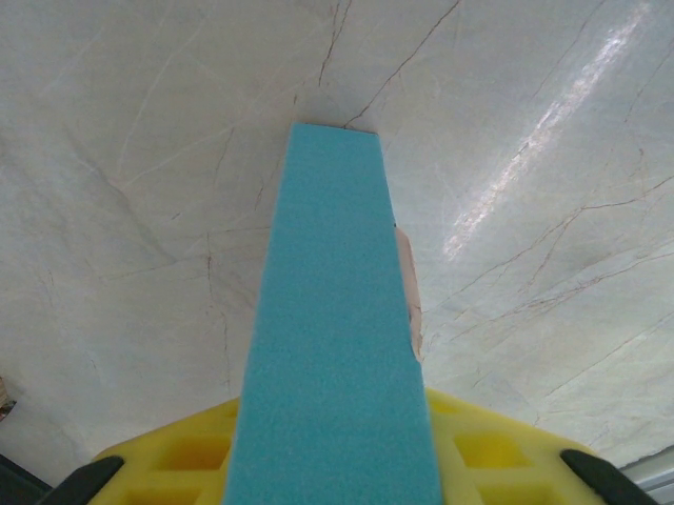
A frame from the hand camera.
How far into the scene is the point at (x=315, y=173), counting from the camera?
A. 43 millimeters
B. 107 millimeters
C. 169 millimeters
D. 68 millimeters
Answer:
B. 107 millimeters
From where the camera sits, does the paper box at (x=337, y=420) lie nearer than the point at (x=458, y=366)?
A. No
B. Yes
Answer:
B. Yes
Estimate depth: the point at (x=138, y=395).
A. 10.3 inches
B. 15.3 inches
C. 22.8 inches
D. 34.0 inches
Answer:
A. 10.3 inches
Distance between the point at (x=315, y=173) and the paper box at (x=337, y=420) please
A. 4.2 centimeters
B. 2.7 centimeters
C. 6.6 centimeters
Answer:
C. 6.6 centimeters
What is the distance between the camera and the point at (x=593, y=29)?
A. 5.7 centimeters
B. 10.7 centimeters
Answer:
B. 10.7 centimeters
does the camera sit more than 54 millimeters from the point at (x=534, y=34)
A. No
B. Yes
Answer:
B. Yes
